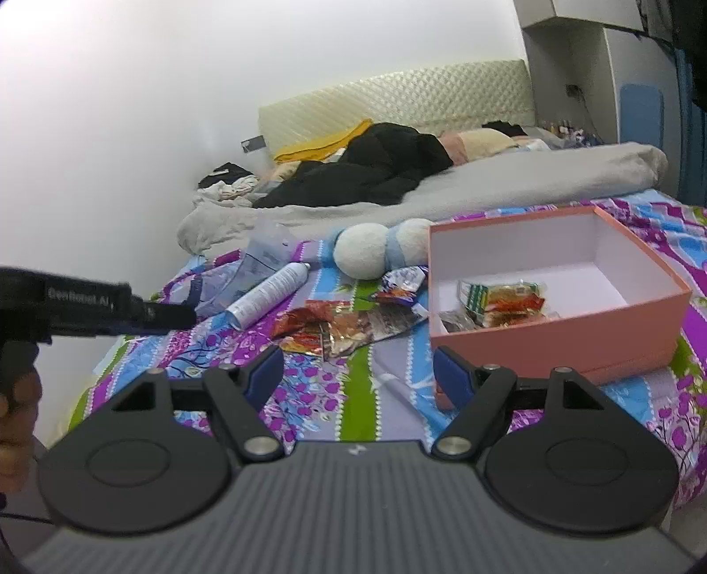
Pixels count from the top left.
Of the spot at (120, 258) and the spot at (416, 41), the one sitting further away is the spot at (416, 41).
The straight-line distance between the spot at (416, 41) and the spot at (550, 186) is 1.59 metres.
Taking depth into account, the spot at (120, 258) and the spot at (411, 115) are 1.84 metres apart.
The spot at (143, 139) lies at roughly 1.44 metres from the camera.
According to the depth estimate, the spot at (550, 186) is 0.76 metres from the camera.
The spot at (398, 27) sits 1.68 metres from the camera.
